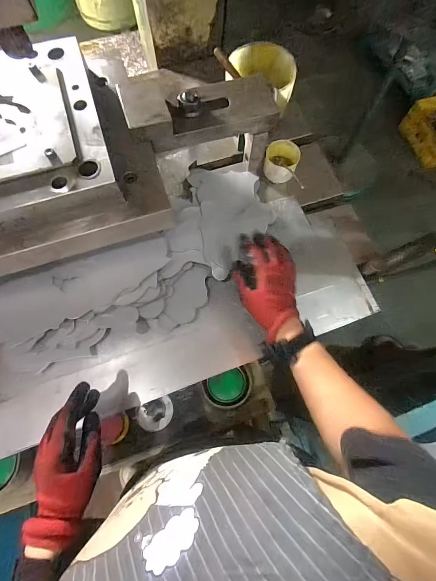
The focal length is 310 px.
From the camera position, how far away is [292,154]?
0.616 m

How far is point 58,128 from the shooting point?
1.389 ft

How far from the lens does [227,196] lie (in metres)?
0.594

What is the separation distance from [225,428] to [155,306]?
0.852 ft

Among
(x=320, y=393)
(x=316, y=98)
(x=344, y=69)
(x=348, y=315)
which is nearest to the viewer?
(x=320, y=393)

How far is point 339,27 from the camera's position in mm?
1550

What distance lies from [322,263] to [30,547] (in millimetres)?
586

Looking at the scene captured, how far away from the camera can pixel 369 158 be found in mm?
1752

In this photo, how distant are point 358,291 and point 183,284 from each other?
319 mm

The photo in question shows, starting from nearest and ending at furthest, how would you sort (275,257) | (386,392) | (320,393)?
(320,393) < (275,257) < (386,392)

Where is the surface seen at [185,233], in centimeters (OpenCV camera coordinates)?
(-5.7, -10.1, 54.3)

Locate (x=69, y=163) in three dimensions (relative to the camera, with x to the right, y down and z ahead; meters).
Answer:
(-0.194, -0.166, 0.403)

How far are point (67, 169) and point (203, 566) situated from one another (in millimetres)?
435

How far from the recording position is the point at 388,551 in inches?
6.63

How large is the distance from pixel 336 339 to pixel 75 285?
1.367m

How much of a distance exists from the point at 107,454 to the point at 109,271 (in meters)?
0.315

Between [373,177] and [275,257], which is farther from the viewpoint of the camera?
[373,177]

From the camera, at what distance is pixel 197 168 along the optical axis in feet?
2.043

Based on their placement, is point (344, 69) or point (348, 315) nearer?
point (348, 315)

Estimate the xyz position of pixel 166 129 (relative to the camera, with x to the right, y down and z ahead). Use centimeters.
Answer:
(-7.9, -24.6, 47.0)

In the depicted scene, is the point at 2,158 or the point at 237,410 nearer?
the point at 2,158

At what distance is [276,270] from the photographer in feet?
1.489

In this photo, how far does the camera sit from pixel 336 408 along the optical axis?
0.384 meters
